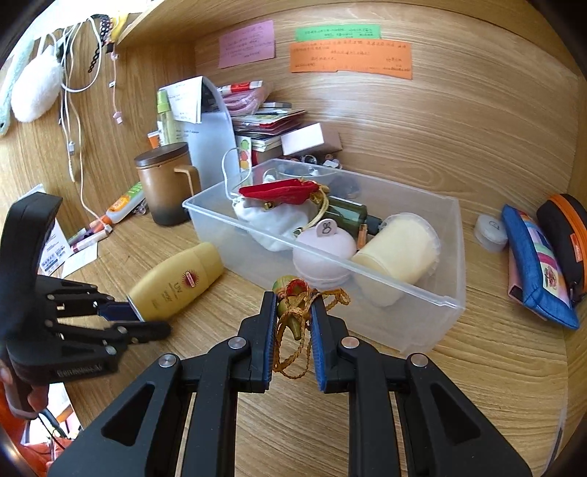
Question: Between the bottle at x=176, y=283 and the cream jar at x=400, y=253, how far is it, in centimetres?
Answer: 19.2 cm

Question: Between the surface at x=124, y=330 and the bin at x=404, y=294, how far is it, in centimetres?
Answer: 19.1 cm

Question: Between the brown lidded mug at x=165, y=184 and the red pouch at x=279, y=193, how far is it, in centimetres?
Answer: 17.3 cm

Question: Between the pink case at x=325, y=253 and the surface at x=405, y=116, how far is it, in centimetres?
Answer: 28.5 cm

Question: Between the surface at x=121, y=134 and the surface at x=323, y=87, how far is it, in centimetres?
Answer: 39.5 cm

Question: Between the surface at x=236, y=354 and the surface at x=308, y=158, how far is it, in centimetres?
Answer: 31.4 cm

